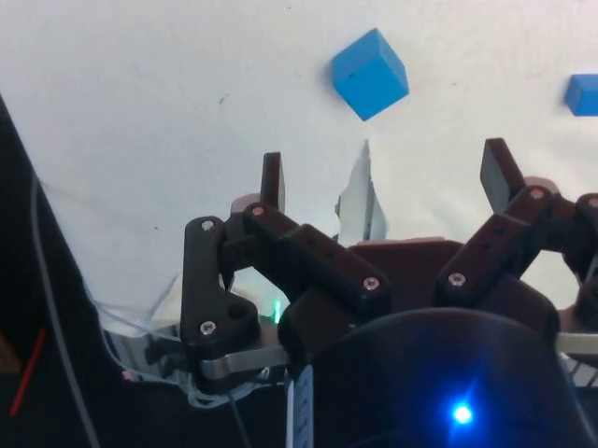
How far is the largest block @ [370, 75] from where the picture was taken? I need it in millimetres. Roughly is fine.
489 mm or so.
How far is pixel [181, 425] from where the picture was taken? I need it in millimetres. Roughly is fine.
968 mm or so.
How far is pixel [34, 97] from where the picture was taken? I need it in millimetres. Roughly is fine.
574 mm or so.
